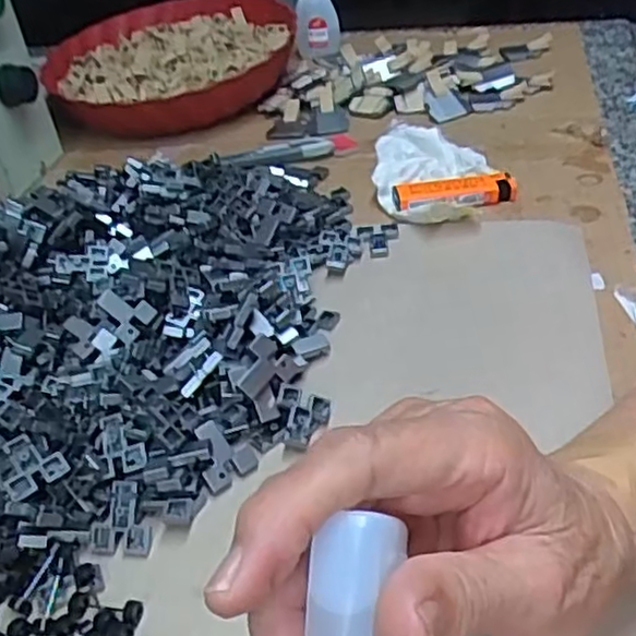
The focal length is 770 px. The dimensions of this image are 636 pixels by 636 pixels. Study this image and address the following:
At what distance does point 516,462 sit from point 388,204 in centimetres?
34.4

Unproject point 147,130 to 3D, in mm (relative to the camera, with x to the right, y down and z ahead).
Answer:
(-147, -162, 668)

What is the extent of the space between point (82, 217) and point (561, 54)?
47.9 cm

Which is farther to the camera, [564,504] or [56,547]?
[56,547]

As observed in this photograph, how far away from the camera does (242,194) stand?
1.655 ft

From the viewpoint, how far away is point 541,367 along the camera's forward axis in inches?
15.82

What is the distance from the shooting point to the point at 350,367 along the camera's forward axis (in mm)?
415

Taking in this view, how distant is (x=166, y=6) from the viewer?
0.801m

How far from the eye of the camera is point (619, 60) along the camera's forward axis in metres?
0.712

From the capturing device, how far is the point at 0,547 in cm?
32.6

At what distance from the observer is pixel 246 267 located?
453 mm

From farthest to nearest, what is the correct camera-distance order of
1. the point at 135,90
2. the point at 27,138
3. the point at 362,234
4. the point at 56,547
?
the point at 135,90
the point at 27,138
the point at 362,234
the point at 56,547

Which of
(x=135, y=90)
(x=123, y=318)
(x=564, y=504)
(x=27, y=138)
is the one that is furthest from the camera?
(x=135, y=90)

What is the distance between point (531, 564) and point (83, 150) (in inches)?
23.02

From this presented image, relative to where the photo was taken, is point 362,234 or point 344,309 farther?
point 362,234

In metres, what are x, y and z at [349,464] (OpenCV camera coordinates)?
(0.007, 0.033, 0.176)

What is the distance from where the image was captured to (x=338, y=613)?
0.556ft

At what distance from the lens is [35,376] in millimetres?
423

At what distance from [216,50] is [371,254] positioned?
37.2cm

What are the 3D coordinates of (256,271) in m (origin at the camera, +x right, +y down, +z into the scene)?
(-0.035, -0.027, 0.449)

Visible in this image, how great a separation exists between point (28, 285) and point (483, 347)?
0.268m

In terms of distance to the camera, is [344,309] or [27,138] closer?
[344,309]

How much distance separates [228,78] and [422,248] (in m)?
0.301
